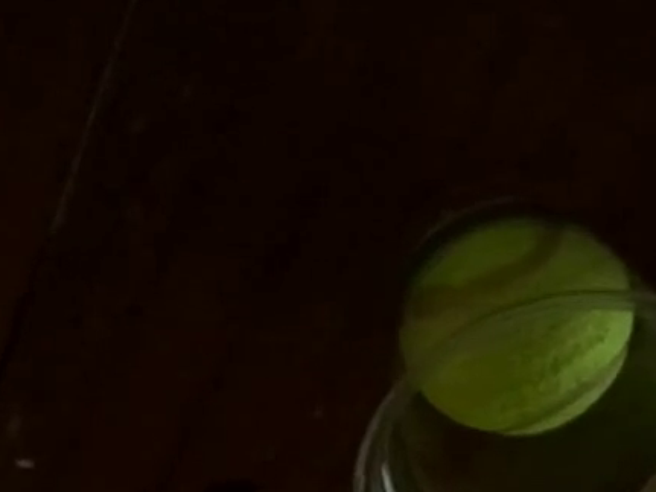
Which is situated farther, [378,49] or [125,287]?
[125,287]

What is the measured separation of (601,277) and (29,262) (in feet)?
0.527

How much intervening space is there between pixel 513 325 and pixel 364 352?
83mm

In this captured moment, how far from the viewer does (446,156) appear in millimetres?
312

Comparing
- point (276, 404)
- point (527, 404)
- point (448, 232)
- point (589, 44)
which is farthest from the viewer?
point (276, 404)

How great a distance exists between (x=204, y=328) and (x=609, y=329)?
123 mm

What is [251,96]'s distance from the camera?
302mm

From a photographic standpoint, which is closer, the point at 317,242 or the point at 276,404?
the point at 317,242

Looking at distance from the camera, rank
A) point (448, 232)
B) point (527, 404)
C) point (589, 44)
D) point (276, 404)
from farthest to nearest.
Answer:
1. point (276, 404)
2. point (448, 232)
3. point (589, 44)
4. point (527, 404)

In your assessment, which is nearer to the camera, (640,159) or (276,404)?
(640,159)

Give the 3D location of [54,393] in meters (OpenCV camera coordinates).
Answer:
(-0.084, 0.046, 0.344)

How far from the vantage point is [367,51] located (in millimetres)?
298

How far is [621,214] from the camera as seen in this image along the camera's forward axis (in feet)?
1.056

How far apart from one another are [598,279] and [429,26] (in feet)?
0.259

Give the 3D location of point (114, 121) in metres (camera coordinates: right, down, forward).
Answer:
(-0.056, -0.033, 0.304)

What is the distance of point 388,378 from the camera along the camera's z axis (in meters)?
0.345

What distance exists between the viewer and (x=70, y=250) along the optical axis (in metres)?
0.322

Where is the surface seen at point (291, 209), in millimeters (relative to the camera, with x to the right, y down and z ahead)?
(-10, -10, 318)

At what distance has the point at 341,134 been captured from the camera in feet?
1.011

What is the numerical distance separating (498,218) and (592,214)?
0.027 meters

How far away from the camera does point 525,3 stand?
29.4 centimetres

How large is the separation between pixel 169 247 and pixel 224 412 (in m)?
0.060

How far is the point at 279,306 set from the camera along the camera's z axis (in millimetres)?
332
